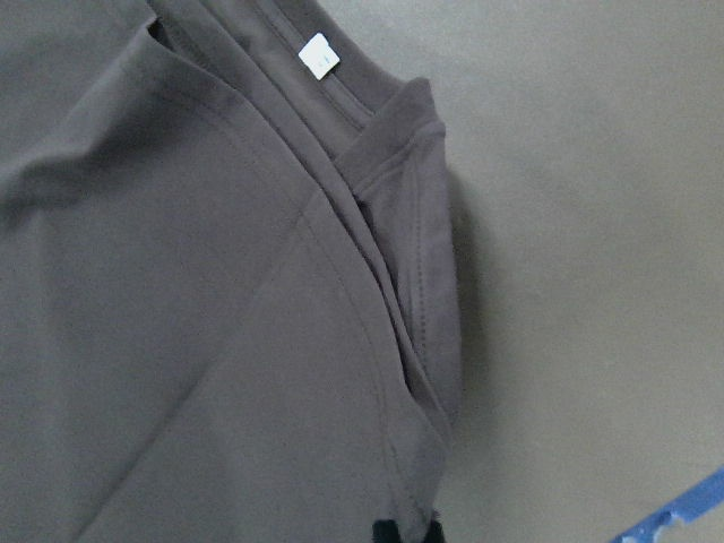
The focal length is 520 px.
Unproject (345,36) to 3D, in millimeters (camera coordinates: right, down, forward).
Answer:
(-8, -102, 229)

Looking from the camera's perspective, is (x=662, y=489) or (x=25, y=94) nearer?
(x=662, y=489)

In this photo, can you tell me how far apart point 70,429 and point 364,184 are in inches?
7.57

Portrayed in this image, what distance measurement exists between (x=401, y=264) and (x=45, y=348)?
0.191m

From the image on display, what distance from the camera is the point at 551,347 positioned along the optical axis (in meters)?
0.209

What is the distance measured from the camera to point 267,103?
0.791ft

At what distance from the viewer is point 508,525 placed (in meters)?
0.214

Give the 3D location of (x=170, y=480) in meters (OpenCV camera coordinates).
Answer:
(-0.093, 0.102, 0.253)

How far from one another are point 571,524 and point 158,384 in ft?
0.639

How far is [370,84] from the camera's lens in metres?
0.226

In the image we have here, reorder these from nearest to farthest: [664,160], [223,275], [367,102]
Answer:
[664,160] < [367,102] < [223,275]

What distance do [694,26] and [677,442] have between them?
15.9 cm

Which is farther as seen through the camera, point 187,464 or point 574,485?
point 187,464

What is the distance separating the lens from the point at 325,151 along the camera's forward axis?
232mm

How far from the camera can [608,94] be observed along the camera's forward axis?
0.669ft

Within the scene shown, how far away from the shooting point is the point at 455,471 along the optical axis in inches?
8.64

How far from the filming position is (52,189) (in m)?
0.266

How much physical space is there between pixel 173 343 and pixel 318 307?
3.04 inches

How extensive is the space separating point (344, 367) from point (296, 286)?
1.66 inches

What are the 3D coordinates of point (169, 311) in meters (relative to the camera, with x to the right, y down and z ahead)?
(-0.095, 0.021, 0.256)

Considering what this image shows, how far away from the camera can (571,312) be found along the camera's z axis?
20.7 centimetres

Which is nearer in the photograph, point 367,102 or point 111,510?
point 367,102

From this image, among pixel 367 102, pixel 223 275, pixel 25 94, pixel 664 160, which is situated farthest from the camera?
pixel 25 94
